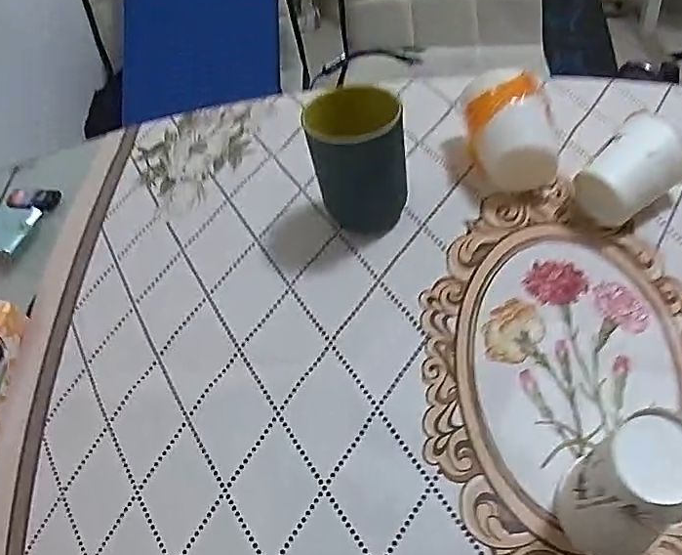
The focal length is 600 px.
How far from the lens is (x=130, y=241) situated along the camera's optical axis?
53.7 cm

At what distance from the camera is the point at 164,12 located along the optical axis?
102.4 cm

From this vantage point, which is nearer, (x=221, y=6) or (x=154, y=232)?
(x=154, y=232)

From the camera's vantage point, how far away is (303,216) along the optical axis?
0.512 m

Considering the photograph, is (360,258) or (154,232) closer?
(360,258)

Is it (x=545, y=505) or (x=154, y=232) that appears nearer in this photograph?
(x=545, y=505)

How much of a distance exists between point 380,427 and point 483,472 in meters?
0.074

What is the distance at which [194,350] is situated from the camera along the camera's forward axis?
0.446 m

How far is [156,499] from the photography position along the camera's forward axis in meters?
0.378

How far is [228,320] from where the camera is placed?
45.7 cm

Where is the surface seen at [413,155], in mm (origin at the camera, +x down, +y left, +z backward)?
(-113, -62, -539)

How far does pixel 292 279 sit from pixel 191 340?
0.296ft

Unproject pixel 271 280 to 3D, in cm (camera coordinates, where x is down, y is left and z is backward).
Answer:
(0.2, 5.4, -47.3)

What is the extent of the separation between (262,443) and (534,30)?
1085 millimetres

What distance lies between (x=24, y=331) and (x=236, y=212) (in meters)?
0.213

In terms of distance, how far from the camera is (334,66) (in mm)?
1199

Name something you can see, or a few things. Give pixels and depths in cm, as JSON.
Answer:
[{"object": "white cup", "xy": [633, 168], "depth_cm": 42.2}, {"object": "dark green cup", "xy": [355, 158], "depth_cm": 41.4}, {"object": "orange-and-white cup", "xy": [506, 127], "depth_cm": 45.5}, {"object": "dark sketch", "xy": [626, 493], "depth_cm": 24.8}]

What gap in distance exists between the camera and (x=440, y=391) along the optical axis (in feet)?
1.280
